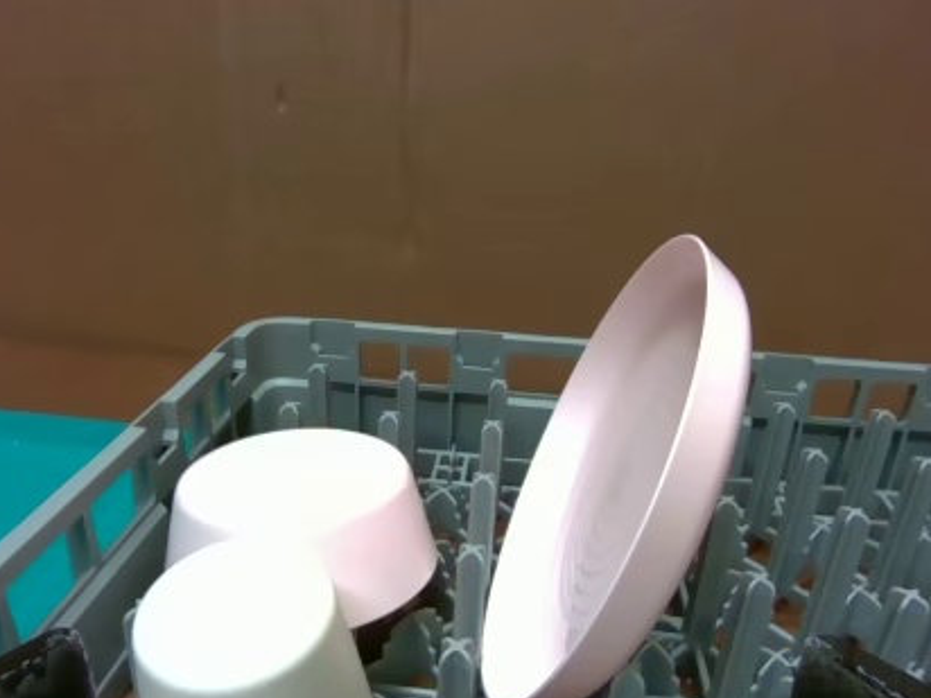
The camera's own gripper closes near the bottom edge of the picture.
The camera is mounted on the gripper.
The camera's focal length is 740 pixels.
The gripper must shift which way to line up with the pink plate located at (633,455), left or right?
Right.
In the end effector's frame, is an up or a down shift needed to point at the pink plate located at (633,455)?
Down.
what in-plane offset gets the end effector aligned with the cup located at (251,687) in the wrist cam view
4.9 cm to the left, 7.5 cm down.
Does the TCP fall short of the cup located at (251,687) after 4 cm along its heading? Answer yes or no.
Yes.
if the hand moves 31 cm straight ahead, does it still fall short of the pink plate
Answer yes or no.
No.
